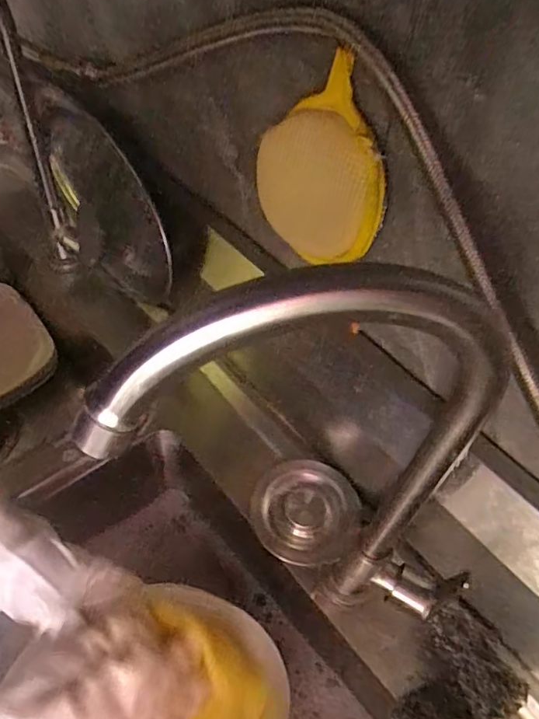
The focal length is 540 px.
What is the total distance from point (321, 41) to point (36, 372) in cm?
52.8

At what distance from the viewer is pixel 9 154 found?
69.6cm

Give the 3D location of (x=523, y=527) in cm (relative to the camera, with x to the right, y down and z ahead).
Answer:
(15.1, 10.1, 32.2)

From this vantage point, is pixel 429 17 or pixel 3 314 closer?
pixel 429 17

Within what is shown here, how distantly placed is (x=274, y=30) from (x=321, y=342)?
19.8cm

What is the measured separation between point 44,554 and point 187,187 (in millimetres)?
335

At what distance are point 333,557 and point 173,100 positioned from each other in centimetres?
38.5

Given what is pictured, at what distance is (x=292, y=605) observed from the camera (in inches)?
19.35

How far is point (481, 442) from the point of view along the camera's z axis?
0.342 m

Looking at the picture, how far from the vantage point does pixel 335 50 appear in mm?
293

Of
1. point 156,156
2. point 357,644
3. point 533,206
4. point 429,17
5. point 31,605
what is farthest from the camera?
point 156,156

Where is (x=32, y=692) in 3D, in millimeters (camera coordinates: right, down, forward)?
(-139, 196, 296)

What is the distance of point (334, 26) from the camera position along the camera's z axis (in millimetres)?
287

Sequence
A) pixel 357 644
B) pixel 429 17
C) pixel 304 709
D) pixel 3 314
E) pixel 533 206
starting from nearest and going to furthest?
1. pixel 533 206
2. pixel 429 17
3. pixel 357 644
4. pixel 304 709
5. pixel 3 314

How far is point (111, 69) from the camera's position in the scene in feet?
1.571

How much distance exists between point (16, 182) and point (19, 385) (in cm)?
26.1

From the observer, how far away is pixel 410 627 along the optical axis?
376 mm

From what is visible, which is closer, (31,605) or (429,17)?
(429,17)

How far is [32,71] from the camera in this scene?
534 mm

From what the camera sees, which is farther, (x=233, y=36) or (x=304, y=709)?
(x=304, y=709)

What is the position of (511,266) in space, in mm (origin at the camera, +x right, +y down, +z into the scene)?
(121, -46, 280)

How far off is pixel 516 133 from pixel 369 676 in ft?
1.386

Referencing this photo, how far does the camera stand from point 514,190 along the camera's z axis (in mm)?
263
